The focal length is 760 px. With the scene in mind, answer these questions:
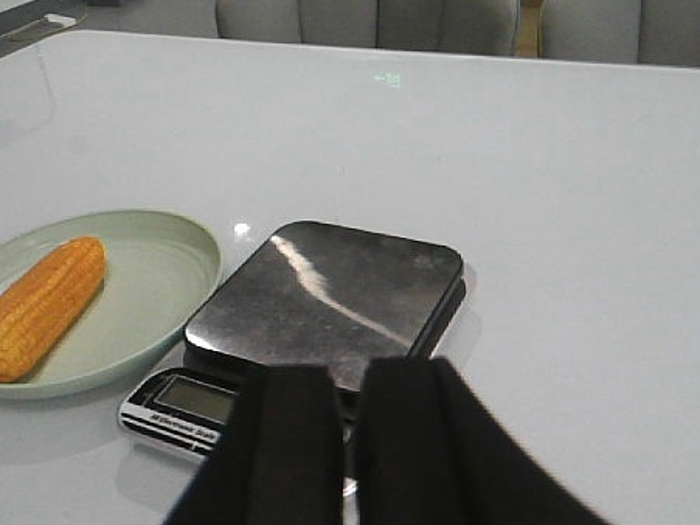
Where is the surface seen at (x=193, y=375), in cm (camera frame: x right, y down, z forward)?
(-8.9, 6.4, 43.8)

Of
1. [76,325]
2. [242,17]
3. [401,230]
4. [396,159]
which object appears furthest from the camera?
[242,17]

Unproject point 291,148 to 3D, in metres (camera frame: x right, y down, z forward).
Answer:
(-0.057, -0.111, 0.735)

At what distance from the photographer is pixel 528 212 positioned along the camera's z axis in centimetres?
59.7

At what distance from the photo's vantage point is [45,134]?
81.8cm

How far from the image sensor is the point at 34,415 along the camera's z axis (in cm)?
46.0

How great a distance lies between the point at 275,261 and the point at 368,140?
0.268 meters

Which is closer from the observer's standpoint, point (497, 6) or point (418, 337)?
point (418, 337)

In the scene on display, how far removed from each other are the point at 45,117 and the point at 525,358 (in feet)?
2.112

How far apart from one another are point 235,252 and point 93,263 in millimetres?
107

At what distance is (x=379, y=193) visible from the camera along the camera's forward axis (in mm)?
642

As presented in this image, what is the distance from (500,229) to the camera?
22.79 inches

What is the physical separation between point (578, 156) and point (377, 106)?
226 mm

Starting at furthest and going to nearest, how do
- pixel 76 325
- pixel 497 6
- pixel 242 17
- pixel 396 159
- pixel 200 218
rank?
pixel 242 17, pixel 497 6, pixel 396 159, pixel 200 218, pixel 76 325

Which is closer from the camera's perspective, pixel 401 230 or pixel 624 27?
pixel 401 230

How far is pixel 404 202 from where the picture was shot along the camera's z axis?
2.053 ft

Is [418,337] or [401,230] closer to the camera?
[418,337]

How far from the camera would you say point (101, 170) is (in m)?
0.731

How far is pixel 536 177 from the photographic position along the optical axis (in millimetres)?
640

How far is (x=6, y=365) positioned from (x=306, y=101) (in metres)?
0.470

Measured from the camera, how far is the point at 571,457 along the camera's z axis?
0.399 m

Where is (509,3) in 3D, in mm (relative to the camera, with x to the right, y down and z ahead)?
(218, -353, 1031)

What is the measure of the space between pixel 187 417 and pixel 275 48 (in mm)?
684
